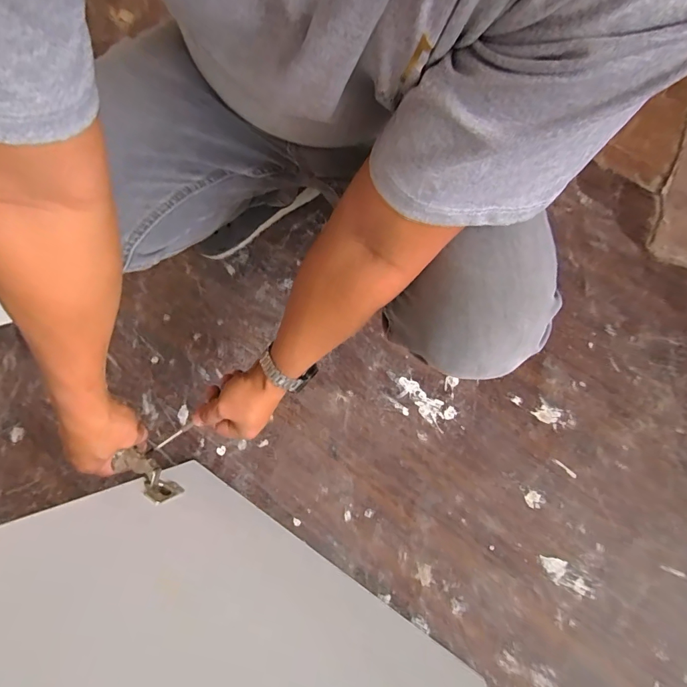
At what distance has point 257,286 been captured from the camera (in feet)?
2.273

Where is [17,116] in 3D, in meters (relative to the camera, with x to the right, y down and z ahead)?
(-0.174, -0.121, 0.216)

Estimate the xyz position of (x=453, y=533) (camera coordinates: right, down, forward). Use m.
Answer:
(0.158, 0.274, 0.583)

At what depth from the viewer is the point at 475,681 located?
1.715 feet

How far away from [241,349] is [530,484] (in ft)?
1.597

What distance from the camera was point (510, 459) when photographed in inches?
23.93

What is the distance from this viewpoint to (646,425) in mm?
619

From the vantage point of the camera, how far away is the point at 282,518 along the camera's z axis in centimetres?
60.1

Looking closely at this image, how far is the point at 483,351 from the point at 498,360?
0.74 inches

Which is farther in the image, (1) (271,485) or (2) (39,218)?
(1) (271,485)

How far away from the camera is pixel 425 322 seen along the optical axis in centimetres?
33.7

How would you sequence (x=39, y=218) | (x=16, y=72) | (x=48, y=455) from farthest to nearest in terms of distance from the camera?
(x=48, y=455)
(x=39, y=218)
(x=16, y=72)

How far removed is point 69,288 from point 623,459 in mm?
724

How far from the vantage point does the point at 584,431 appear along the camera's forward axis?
0.618 m

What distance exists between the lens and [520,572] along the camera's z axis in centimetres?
56.9

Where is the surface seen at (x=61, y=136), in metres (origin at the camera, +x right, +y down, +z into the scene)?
(-0.165, -0.122, 0.238)

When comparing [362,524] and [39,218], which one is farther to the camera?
[362,524]

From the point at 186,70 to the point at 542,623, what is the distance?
2.586ft

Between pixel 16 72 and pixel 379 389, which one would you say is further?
pixel 379 389

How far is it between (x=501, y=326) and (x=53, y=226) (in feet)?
1.089

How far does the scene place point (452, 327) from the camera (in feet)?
1.053

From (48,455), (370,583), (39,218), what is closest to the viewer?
(39,218)

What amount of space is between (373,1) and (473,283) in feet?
0.619
